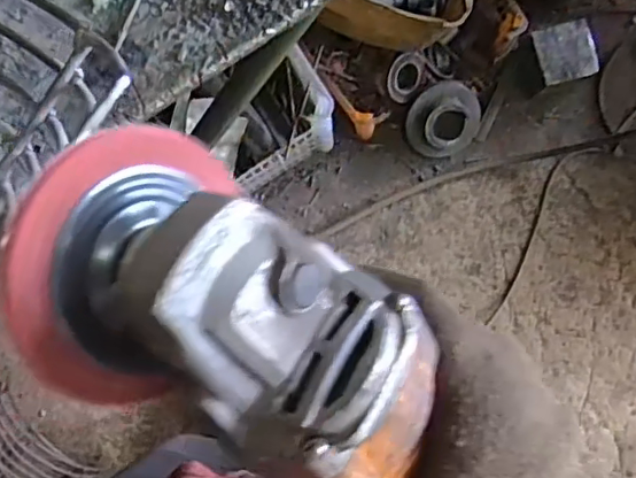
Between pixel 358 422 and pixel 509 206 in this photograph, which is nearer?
pixel 358 422

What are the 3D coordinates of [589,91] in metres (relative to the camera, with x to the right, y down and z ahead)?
(0.500, -0.272, 1.191)

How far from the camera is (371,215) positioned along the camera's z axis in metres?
1.20

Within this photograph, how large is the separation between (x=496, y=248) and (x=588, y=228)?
0.17m

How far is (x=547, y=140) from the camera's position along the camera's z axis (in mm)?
1190

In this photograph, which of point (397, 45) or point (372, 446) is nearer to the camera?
point (372, 446)

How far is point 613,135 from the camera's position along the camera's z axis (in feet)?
3.86

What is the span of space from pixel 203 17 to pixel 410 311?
0.644 ft

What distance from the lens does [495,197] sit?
1197mm

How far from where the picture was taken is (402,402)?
0.20 meters

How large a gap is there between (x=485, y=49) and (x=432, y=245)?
361 mm

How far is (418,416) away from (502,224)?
40.56 inches

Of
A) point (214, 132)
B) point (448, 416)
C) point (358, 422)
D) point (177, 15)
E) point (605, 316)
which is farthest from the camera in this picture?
point (605, 316)

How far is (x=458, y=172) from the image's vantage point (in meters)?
1.20

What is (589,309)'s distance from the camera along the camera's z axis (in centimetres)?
118.3

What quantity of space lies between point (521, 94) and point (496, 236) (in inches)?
10.18

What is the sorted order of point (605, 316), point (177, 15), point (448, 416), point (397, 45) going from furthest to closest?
point (605, 316) > point (397, 45) > point (177, 15) > point (448, 416)

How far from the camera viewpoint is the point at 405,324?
0.20 metres

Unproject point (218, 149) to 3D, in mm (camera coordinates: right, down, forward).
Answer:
(-163, -146, 1059)

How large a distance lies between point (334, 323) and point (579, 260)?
1.09 m

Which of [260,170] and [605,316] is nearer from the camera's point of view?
[260,170]

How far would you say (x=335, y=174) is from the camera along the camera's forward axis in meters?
1.21

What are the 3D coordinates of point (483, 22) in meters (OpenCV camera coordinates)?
(0.291, -0.379, 1.134)
